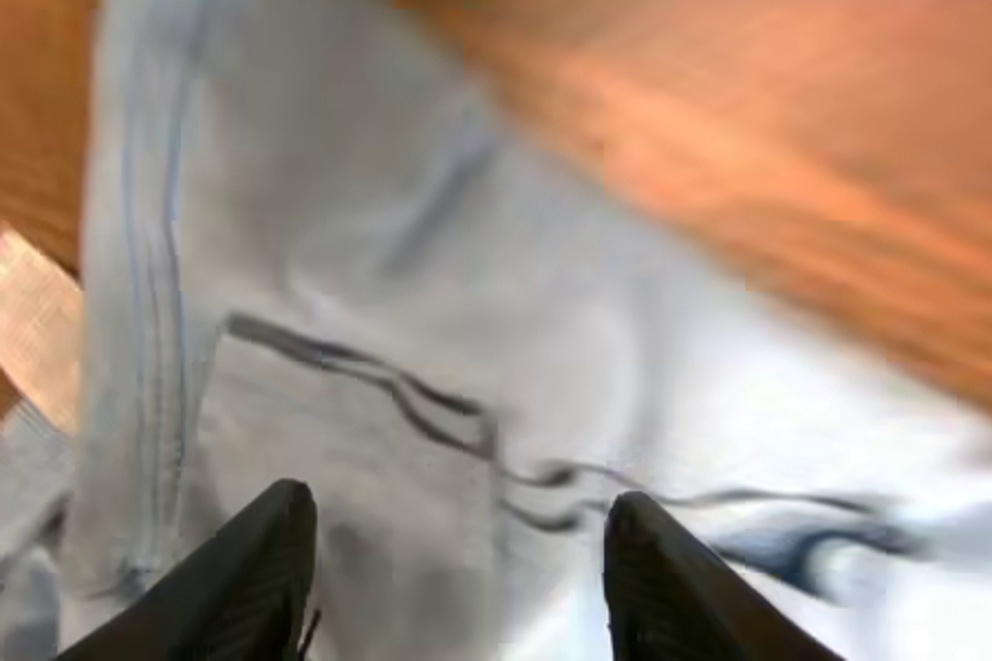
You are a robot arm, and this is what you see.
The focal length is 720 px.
> Please give the three-axis offset from the jaws to the cloth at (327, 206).
Move the gripper 2.8 cm left, 1.8 cm up and 6.8 cm forward.
